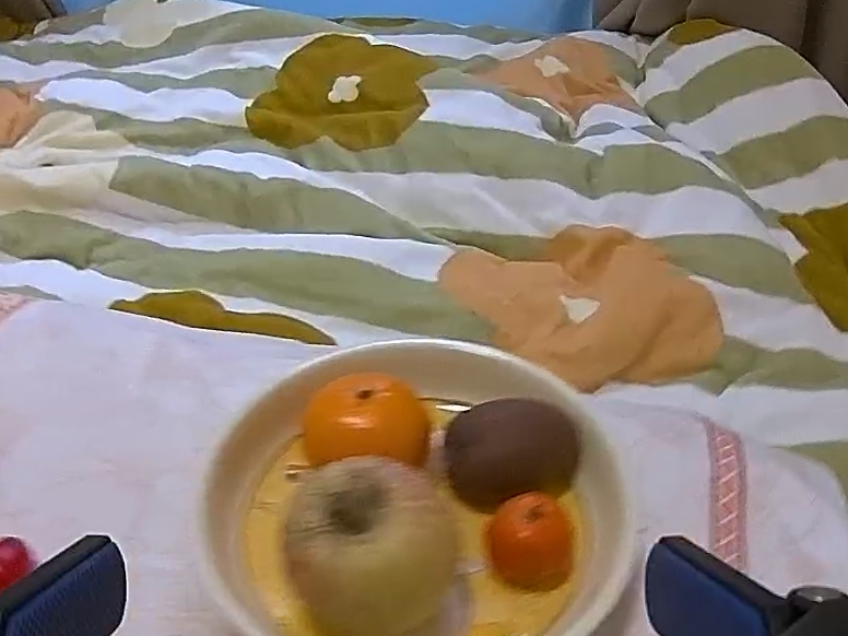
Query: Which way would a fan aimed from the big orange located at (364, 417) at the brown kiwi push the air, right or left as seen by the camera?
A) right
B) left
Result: A
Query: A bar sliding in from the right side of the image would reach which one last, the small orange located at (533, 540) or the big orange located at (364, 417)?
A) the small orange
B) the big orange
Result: B
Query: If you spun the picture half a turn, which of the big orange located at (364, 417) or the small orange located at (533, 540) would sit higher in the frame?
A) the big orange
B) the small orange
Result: B
